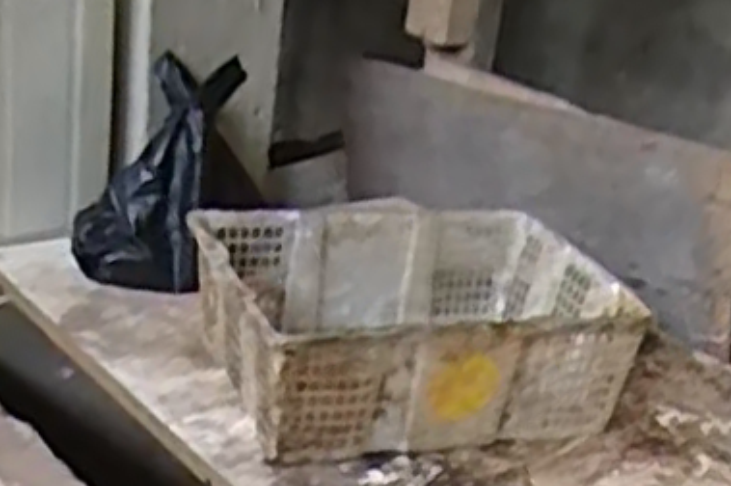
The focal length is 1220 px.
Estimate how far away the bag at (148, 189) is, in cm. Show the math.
Opposite edges: (171, 51), (106, 285)
Actual size ≈ 33.0 cm
Size in the image = √((171 - 106)² + (285 - 51)²) = 243 px
Depth = focal length · actual size / size in the image = 1220 · 33.0 / 243 = 165.7 cm
